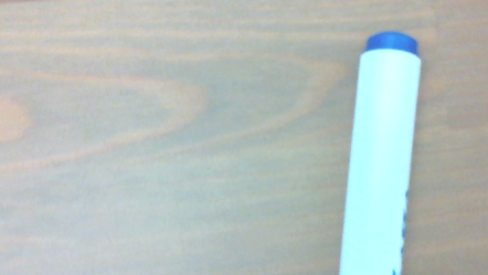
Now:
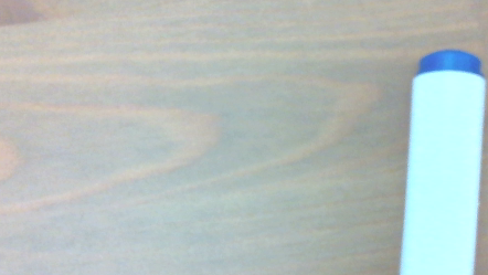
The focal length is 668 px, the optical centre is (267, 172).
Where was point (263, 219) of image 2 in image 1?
[244, 179]
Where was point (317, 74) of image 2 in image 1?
[294, 54]
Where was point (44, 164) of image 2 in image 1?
[52, 127]
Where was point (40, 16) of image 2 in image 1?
out of view
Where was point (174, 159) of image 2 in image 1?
[167, 126]
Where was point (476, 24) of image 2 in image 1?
[433, 14]
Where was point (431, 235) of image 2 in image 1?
[388, 194]
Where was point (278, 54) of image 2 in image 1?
[260, 35]
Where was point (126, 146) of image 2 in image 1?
[125, 113]
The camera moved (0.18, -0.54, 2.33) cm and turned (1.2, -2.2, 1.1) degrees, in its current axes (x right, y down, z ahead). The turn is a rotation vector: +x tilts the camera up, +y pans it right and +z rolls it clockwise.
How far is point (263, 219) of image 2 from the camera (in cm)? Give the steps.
Same point in image 1: (244, 179)
Lens distortion: small
Corrected for the turn = (244, 179) rotated by (-1.2, 2.2, -1.1) degrees = (270, 193)
Shift in y = 193 - 219 = -26 px
Pixels from centre = 193 - 172 = 21 px
Depth = (focal length * move down - pixels from centre * move ahead) / shift = (668 * (-0.54) - 21 * 2.33) / (-26) = (-360.72 - 48.93) / (-26) = -409.65 / (-26) = 15.8 cm
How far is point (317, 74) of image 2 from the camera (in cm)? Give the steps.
Same point in image 1: (294, 54)
Lens distortion: small
Corrected for the turn = (294, 54) rotated by (-1.2, 2.2, -1.1) degrees = (317, 67)
Shift in y = 67 - 74 = -7 px, too small to triangulate
Estimated depth ≈ 16.6 cm
